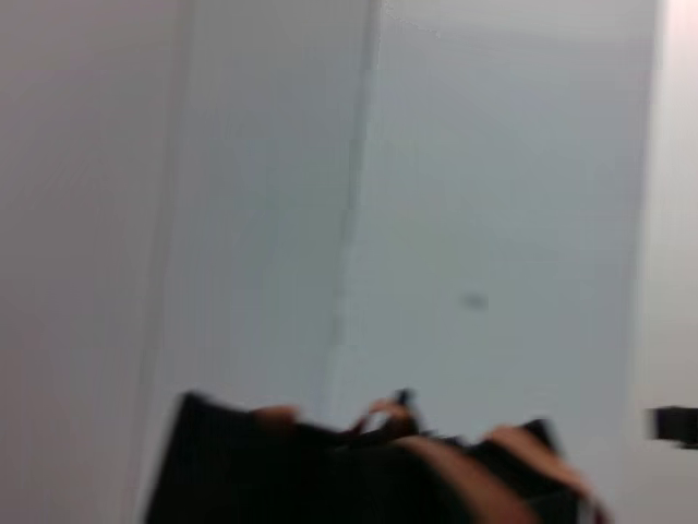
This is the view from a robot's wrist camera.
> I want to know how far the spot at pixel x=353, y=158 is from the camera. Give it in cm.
Its depth is about 97.4 cm.
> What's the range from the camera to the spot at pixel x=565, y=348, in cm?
Estimated at 87.9 cm.
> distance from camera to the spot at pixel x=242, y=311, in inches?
It's about 32.9 in away.
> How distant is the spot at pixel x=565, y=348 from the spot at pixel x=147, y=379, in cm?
Roughly 52.8 cm.
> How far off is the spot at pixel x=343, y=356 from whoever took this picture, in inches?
Depth: 39.0 in.
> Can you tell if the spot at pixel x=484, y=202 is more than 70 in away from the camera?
No
